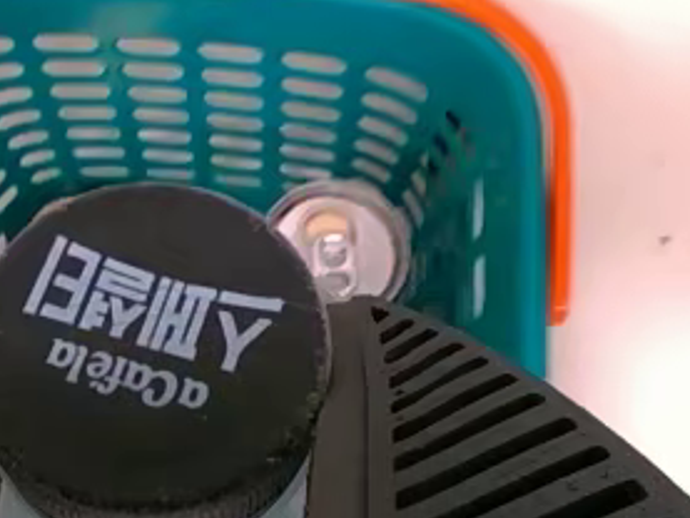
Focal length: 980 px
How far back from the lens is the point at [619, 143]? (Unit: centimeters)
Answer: 38.9 centimeters
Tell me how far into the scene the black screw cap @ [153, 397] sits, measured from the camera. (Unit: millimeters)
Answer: 102 millimeters
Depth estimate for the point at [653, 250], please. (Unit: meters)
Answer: 0.378 meters
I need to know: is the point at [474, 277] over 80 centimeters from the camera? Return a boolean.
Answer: False
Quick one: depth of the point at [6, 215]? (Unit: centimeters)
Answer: 47.4 centimeters
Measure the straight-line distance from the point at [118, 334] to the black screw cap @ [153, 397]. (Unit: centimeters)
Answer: 0.8 centimeters
